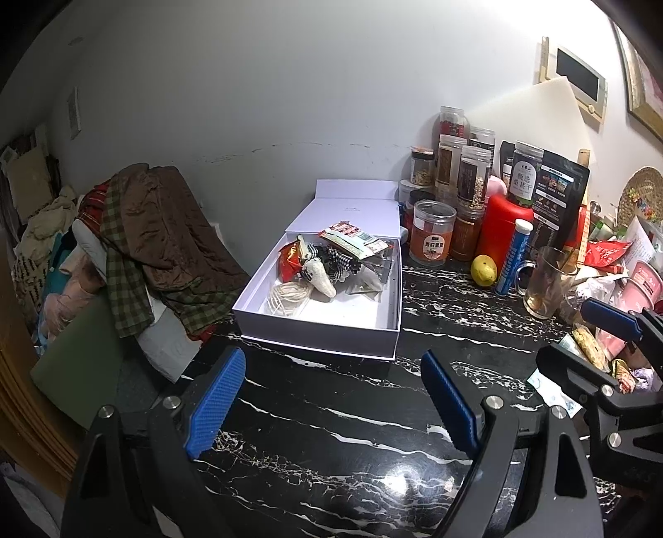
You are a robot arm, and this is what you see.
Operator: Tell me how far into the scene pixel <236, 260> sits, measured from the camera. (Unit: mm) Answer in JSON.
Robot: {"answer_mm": 1008}
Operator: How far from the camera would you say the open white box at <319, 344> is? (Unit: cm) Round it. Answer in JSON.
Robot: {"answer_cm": 33}
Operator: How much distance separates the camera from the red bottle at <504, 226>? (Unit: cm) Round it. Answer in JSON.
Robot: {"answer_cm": 38}
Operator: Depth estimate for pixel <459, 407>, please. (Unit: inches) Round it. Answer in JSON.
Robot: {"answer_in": 3}
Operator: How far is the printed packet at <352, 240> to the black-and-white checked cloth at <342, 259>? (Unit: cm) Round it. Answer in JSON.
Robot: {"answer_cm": 4}
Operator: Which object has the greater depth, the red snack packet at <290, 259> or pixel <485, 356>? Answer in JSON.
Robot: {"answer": "red snack packet at <290, 259>"}
